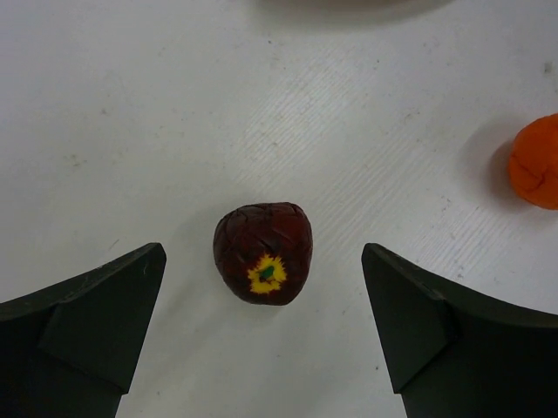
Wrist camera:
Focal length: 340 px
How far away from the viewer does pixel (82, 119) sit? 24.8 centimetres
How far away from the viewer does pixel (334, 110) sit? 25.4 centimetres
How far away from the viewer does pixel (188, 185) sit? 25.0 centimetres
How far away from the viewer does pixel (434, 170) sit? 25.5 centimetres
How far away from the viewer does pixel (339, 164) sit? 25.3 centimetres
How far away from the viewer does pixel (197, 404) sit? 24.7 centimetres
